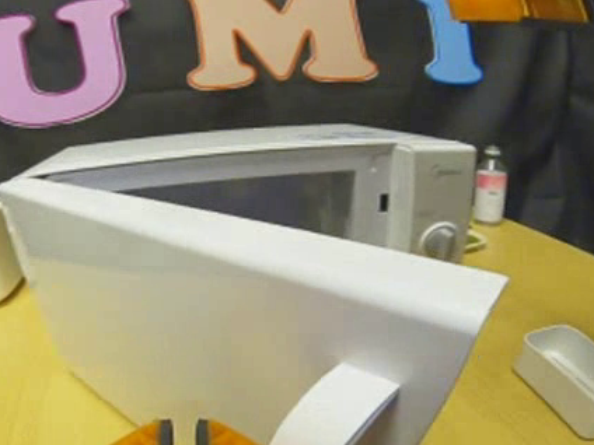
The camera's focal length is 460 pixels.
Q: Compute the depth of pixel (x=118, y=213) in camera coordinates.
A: 20.6 cm.
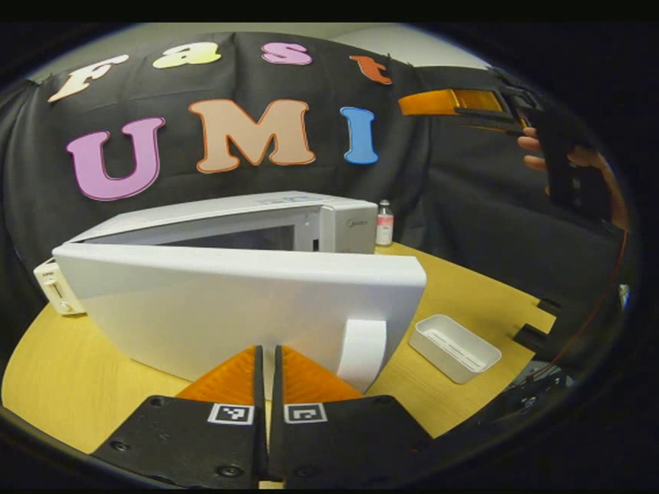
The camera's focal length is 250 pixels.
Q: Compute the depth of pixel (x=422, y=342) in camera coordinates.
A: 33.6 cm.
